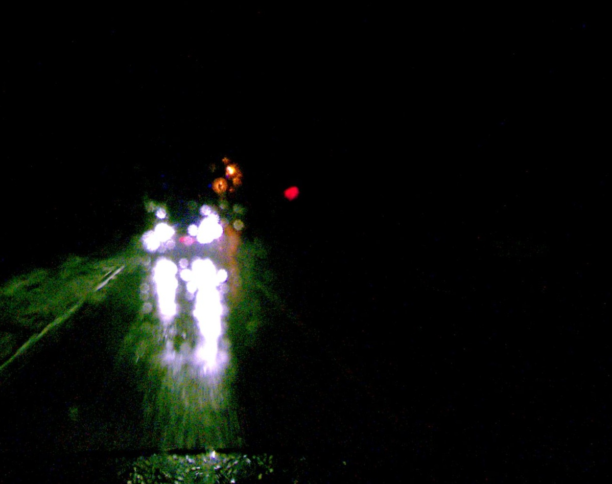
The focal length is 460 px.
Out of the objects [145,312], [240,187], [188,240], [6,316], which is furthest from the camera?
[240,187]

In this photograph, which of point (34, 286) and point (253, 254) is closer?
point (34, 286)

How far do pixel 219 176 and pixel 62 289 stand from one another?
64215 mm

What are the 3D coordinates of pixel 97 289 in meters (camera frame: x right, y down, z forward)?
(-4.14, 0.99, 8.80)

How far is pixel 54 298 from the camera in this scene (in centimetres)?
767

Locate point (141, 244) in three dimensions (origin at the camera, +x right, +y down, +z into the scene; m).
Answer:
(-7.06, 0.16, 19.40)

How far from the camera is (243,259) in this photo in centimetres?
1521

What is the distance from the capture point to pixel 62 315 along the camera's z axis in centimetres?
655

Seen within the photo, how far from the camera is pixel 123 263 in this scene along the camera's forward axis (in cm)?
1298

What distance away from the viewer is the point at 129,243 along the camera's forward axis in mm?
20228

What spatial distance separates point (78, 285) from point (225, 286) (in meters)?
3.12

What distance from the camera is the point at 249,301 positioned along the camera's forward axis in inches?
331

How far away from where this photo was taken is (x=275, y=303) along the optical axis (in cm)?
830

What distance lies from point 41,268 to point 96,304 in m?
4.08

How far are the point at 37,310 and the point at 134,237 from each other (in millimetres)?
17632

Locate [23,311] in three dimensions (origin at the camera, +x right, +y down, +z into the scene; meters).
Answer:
(-4.36, 1.12, 6.60)

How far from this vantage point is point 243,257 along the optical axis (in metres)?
16.0

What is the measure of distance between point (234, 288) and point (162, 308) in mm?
2195

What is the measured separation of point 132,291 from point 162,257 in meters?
6.64

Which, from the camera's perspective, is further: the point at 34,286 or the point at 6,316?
the point at 34,286

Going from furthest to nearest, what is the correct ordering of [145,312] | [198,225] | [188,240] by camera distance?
[198,225]
[188,240]
[145,312]

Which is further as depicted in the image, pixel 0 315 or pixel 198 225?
pixel 198 225

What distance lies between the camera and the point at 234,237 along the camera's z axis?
2674 centimetres
